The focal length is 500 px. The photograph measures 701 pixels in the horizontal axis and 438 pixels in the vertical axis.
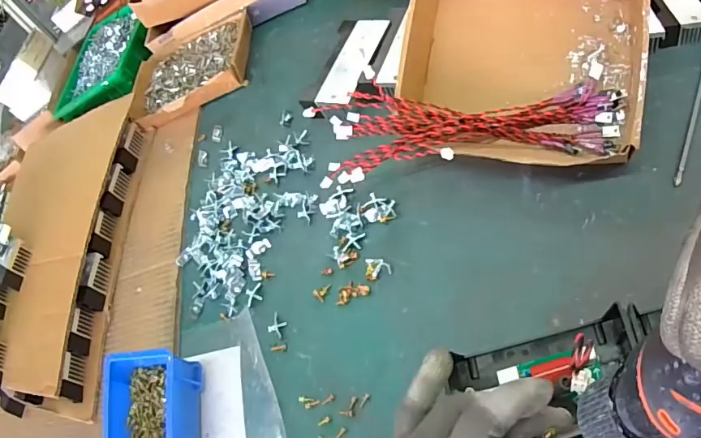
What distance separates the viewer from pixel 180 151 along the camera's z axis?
0.636m

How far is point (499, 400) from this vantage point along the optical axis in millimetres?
199

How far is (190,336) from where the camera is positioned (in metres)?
0.504

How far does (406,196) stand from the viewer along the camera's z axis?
1.539ft

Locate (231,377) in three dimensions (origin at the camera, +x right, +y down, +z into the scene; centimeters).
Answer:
(-12.0, 14.8, 45.8)

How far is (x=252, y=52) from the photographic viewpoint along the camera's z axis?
68.3 centimetres

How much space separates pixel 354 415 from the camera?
0.390m

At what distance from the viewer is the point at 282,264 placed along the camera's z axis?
487mm

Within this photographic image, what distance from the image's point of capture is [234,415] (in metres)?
0.440

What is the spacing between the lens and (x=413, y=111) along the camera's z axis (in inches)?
17.36
